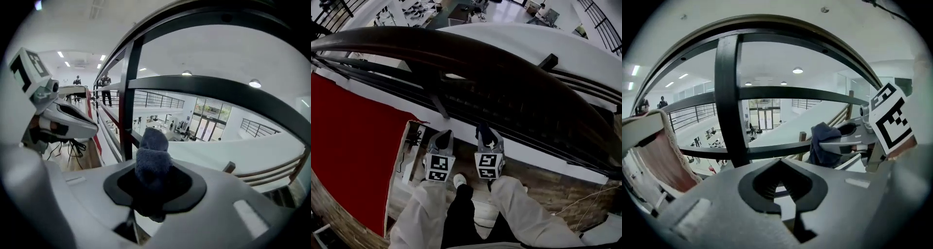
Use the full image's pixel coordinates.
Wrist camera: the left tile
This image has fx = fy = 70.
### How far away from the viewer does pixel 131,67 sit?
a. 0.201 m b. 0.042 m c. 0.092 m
a.

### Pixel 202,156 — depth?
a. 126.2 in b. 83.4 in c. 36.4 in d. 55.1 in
d.

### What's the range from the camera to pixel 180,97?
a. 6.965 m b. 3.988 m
a.

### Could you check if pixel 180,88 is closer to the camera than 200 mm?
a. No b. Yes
b.

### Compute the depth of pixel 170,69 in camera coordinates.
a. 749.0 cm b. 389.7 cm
b.

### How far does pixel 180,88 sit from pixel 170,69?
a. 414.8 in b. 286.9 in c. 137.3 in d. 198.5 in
d.

